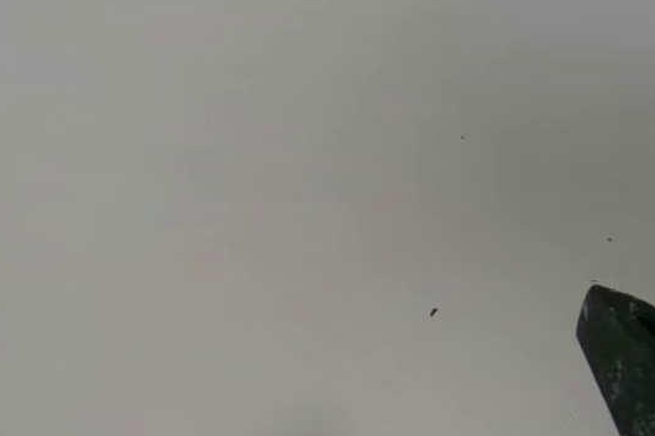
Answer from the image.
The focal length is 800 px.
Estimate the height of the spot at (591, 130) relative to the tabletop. ~0 mm
